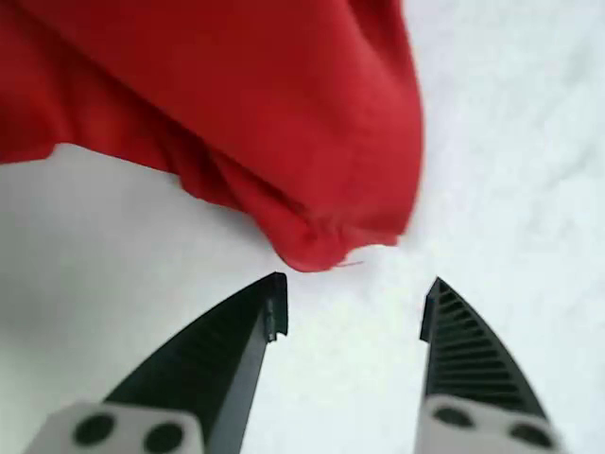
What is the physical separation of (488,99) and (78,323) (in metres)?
0.145

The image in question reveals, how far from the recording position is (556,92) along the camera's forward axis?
0.127 meters

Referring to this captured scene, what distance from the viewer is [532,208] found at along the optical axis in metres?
0.137

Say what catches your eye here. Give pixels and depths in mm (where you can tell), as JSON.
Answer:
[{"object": "red shirt", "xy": [237, 122]}, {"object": "counter", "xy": [510, 143], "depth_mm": 131}]

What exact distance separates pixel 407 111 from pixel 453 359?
70 millimetres

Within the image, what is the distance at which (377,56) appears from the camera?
118 mm

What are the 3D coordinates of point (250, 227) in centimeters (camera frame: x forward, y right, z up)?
(13.3, -2.0, 0.0)

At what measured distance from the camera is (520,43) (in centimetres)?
12.3

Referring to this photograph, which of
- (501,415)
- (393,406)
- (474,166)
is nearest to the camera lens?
(501,415)

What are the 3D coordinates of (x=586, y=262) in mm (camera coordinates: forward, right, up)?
(144, 92, -12)

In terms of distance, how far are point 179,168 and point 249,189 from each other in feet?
0.070

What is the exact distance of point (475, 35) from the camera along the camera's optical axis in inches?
4.79

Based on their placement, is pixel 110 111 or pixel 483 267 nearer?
pixel 110 111

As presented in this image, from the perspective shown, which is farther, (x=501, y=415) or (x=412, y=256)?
(x=412, y=256)

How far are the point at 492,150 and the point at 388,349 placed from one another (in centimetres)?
7.4

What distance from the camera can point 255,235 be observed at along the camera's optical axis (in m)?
0.134

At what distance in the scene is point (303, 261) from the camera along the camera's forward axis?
13.2 centimetres

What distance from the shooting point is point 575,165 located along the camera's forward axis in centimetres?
13.4
